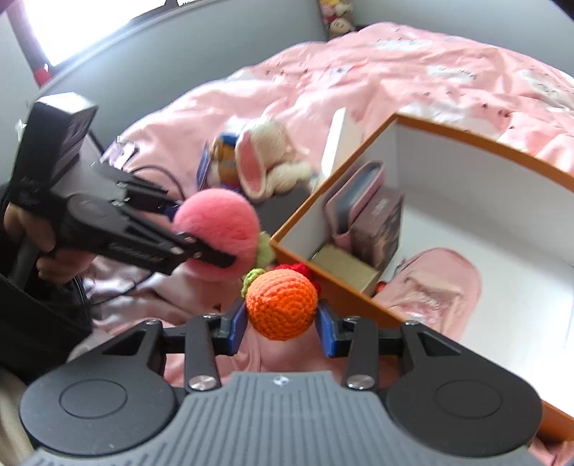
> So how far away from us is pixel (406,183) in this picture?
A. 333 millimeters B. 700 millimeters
A
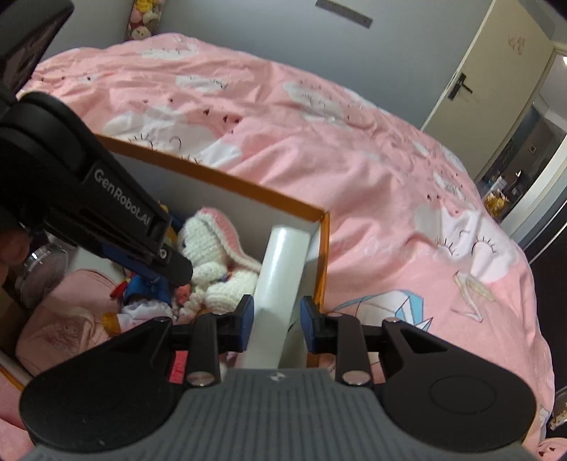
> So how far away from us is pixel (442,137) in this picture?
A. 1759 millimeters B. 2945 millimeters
A
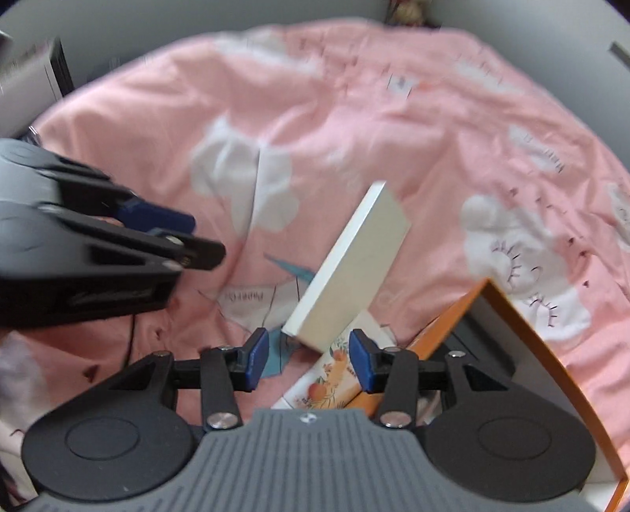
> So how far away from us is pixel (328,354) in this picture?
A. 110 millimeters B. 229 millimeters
B
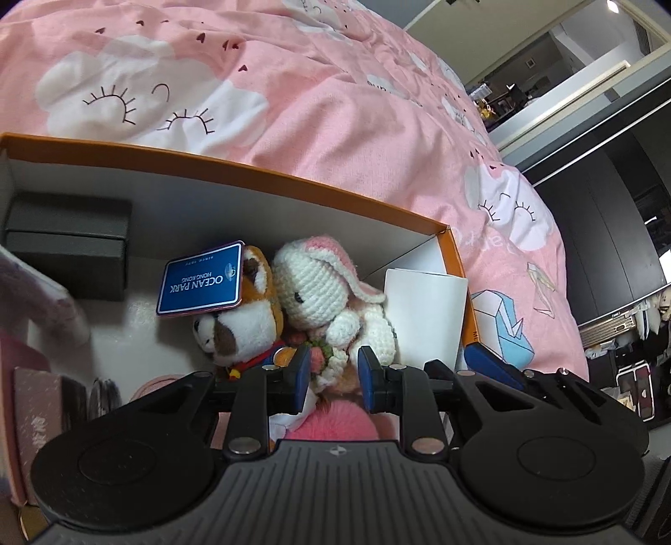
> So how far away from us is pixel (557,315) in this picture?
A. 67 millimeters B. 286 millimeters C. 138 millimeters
B
